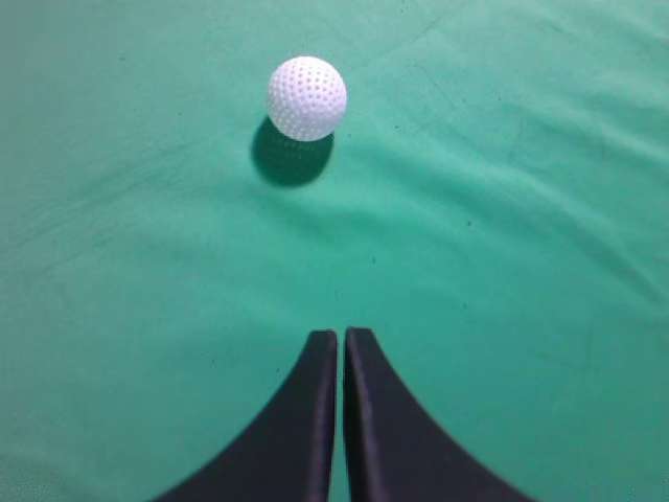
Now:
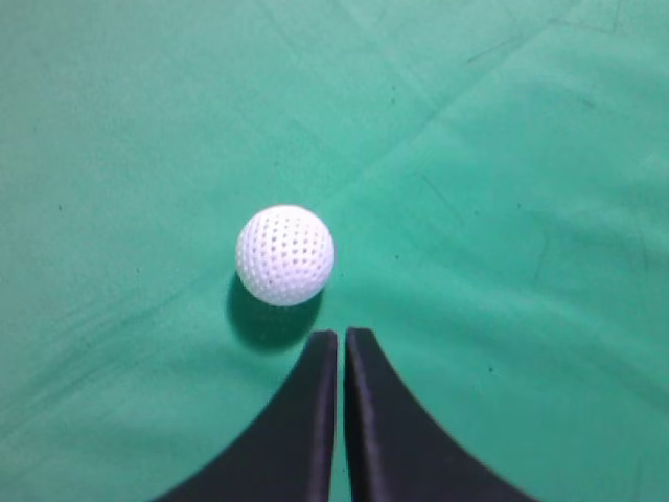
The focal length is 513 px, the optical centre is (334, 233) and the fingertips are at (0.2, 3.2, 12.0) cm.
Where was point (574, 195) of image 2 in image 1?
[545, 95]
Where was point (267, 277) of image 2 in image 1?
[294, 106]
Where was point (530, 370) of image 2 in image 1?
[502, 227]
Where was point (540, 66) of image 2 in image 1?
out of view
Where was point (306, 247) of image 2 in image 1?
[326, 87]
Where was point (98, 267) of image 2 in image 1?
[147, 107]
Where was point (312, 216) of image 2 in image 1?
[332, 68]
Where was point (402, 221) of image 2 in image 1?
[403, 100]
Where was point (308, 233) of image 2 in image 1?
[328, 76]
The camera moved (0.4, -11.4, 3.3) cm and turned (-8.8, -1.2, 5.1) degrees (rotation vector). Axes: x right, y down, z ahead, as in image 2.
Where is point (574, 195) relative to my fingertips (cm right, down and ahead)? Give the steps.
In image 1: (545, 95)
Lens distortion: small
Corrected for the turn = (545, 95) rotated by (8.8, 1.2, -5.1) degrees = (553, -16)
Disparity in y = -16 - 195 = -211 px
Pixels from centre = -16 - 233 = -249 px
Depth = (focal length * move down - pixels from centre * move ahead) / disparity = (513 * (-11.4) - (-249) * 3.3) / (-211) = (-5848.2 - (-821.7)) / (-211) = -5026.5 / (-211) = 23.8 cm
Right of the camera = (x - centre x) * depth / focal length = (574 - 334) * 23.8 / 513 = 11.1 cm
Down from the camera = (y - centre y) * depth / focal length = (195 - 233) * 23.8 / 513 = -1.8 cm
Offset = (right, down, depth) - fingertips = (11.1, -1.8, 23.8) - (0.2, 3.2, 12.0) = (10.9, -5.0, 11.8) cm
Between the fingers? no
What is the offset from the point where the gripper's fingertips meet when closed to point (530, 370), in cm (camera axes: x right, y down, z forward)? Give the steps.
In image 1: (502, 227)
Lens distortion: small
Corrected for the turn = (502, 227) rotated by (8.8, 1.2, -5.1) degrees = (512, 131)
Disparity in y = 131 - 370 = -239 px
Pixels from centre = 131 - 233 = -102 px
Depth = (focal length * move down - pixels from centre * move ahead) / disparity = (513 * (-11.4) - (-102) * 3.3) / (-239) = (-5848.2 - (-336.6)) / (-239) = -5511.6 / (-239) = 23.1 cm
Right of the camera = (x - centre x) * depth / focal length = (530 - 334) * 23.1 / 513 = 8.8 cm
Down from the camera = (y - centre y) * depth / focal length = (370 - 233) * 23.1 / 513 = 6.2 cm
Offset = (right, down, depth) - fingertips = (8.8, 6.2, 23.1) - (0.2, 3.2, 12.0) = (8.6, 3.0, 11.1) cm
Between the fingers? no
